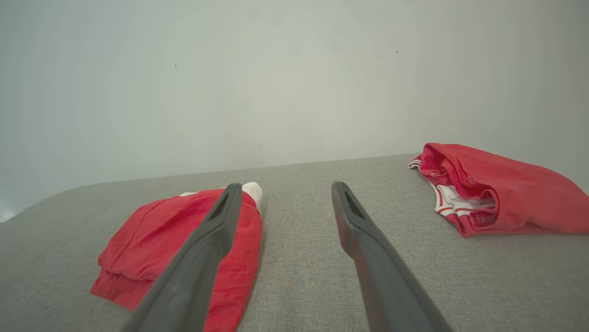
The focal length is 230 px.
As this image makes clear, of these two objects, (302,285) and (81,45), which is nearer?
(302,285)

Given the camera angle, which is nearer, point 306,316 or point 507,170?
point 306,316

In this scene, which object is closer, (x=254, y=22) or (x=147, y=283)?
(x=147, y=283)

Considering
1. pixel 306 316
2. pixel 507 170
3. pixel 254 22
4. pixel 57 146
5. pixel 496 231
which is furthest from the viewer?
pixel 57 146

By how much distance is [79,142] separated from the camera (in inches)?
28.01

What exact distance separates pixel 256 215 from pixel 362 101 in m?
0.48

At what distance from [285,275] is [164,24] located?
2.212ft

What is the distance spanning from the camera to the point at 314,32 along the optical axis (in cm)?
54.1

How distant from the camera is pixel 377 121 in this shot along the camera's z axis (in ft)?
2.04

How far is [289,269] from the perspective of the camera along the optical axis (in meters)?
0.24

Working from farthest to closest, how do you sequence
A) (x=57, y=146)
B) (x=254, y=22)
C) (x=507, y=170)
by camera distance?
(x=57, y=146)
(x=254, y=22)
(x=507, y=170)

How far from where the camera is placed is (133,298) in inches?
8.39

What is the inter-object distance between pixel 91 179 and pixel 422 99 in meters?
1.10

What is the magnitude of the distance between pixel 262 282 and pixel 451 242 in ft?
0.71

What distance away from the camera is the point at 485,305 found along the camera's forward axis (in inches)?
7.43

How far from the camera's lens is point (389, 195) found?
0.34 m

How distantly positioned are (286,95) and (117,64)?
479 millimetres

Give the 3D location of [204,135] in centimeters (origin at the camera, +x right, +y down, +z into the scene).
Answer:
(-27.4, -14.6, 67.5)

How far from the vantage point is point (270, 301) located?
0.22 m

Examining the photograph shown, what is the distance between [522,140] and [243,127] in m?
0.81

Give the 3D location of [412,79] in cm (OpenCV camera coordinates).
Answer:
(30.1, -26.9, 57.0)

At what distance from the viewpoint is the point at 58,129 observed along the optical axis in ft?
2.28

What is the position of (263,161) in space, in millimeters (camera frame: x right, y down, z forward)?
(-98, -70, 698)
